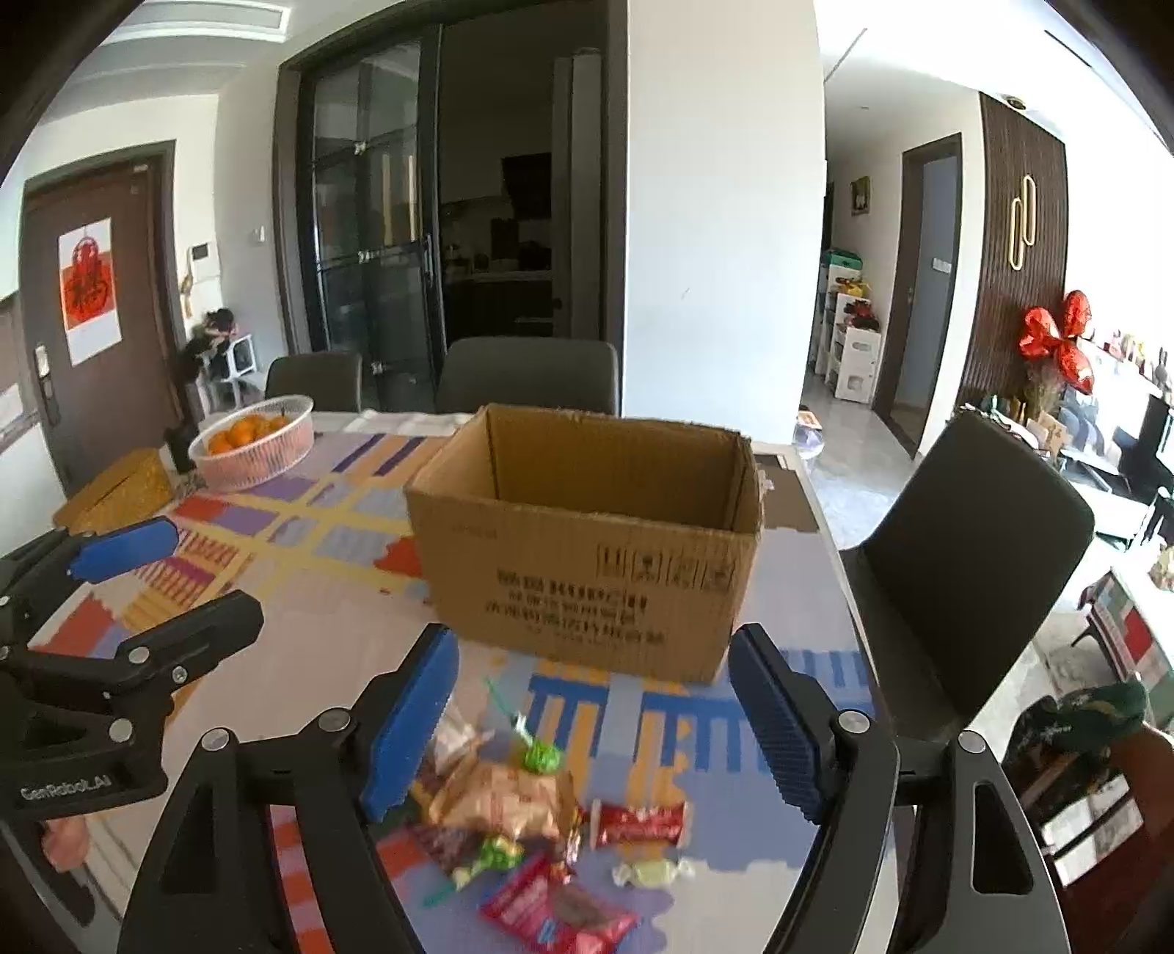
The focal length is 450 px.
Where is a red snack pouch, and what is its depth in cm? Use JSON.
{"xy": [613, 823], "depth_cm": 22.0}
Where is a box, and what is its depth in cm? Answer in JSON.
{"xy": [596, 541], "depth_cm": 26.2}
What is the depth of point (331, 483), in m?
0.58
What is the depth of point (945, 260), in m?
2.21
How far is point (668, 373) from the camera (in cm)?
140.7
